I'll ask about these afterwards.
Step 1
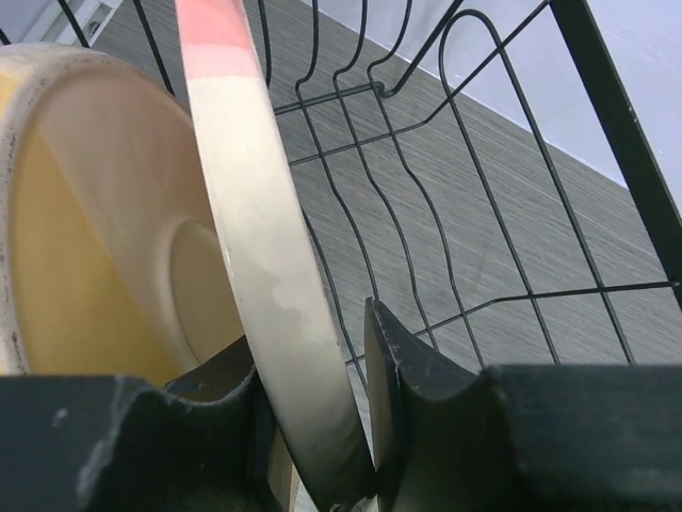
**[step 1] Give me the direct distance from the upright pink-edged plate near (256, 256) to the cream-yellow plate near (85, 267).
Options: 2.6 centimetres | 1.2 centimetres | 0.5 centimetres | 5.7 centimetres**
5.7 centimetres

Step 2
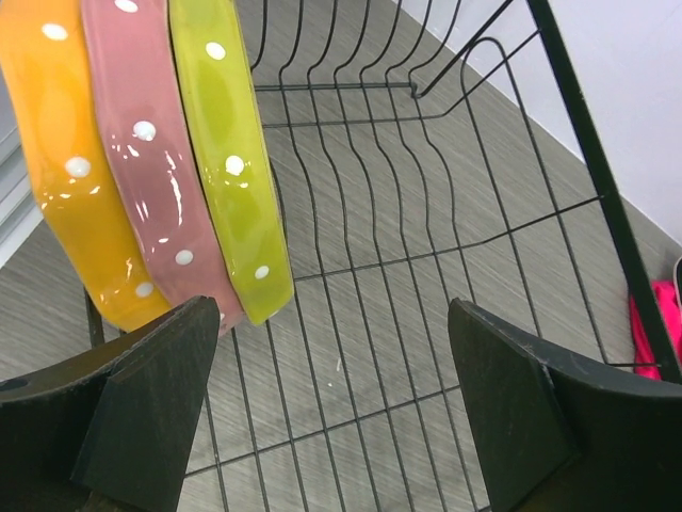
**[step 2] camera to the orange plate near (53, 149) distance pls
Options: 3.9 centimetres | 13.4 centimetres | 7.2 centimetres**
13.4 centimetres

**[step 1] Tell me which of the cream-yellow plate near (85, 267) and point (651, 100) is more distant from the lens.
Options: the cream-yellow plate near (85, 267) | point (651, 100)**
point (651, 100)

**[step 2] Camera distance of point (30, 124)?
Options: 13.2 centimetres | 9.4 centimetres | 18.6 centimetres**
13.2 centimetres

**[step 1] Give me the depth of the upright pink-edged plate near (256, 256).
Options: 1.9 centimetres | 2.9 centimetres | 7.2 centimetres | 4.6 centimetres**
7.2 centimetres

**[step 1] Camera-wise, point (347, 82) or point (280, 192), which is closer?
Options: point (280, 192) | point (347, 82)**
point (280, 192)

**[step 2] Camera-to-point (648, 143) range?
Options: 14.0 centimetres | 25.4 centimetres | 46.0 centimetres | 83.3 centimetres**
46.0 centimetres

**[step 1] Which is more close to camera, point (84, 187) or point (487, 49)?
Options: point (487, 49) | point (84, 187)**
point (84, 187)

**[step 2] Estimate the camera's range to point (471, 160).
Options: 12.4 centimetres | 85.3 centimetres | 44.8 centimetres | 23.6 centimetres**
44.8 centimetres

